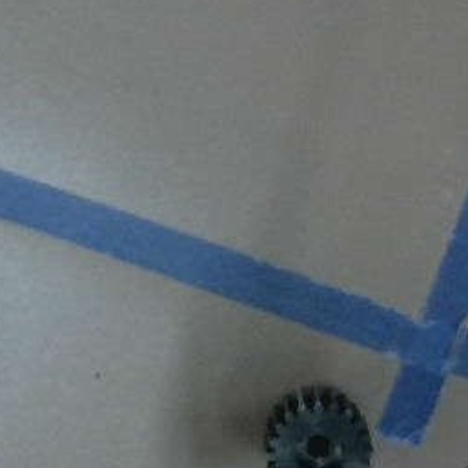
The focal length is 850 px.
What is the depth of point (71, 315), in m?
0.180
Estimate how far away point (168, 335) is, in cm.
18.0
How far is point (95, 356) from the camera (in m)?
0.181
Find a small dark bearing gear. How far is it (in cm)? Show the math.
Location: (317, 430)
Edge pixels: (266, 446), (370, 446)
Size in pixels = 370 - 266 = 104 px
Actual size: about 2.2 cm
Depth = focal length * actual size / size in pixels = 850 * 2.2 / 104 = 18.0 cm
